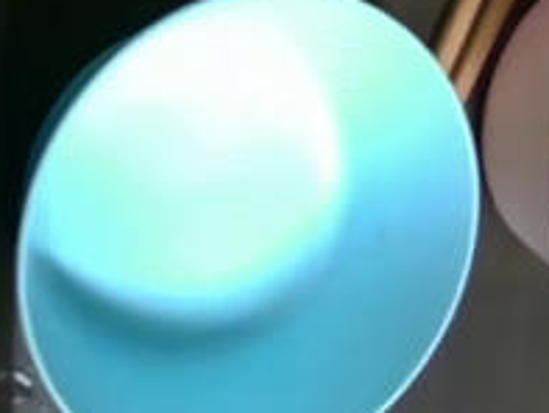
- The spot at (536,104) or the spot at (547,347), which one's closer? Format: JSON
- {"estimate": "spot at (536,104)"}
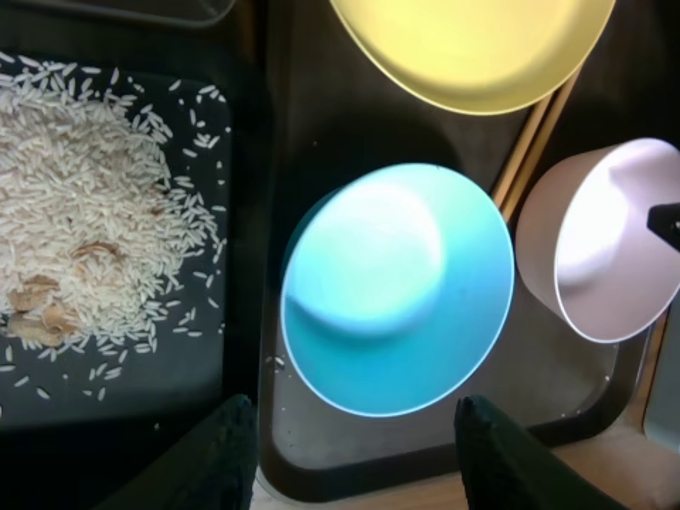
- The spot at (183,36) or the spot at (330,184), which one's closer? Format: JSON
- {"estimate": "spot at (183,36)"}
